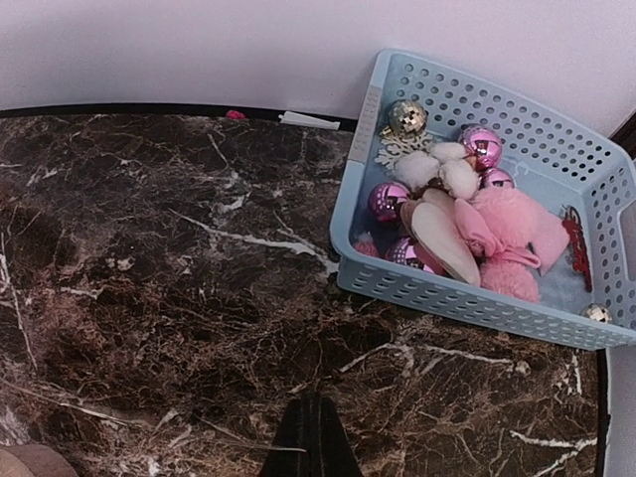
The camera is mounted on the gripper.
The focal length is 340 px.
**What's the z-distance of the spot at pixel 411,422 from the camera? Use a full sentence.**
The camera is separated from the spot at pixel 411,422 by 218 mm.

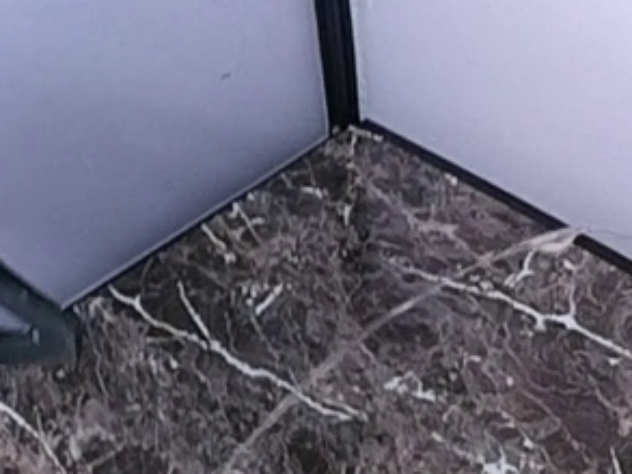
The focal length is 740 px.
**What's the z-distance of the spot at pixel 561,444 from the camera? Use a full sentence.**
The camera is separated from the spot at pixel 561,444 by 552 mm.

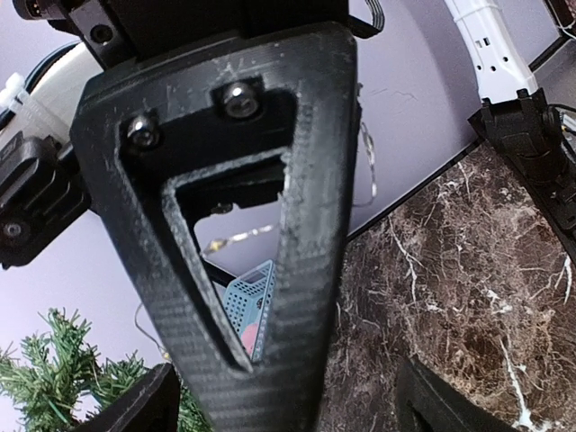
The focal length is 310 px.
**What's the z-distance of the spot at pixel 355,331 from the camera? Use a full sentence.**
The camera is separated from the spot at pixel 355,331 by 483 mm.

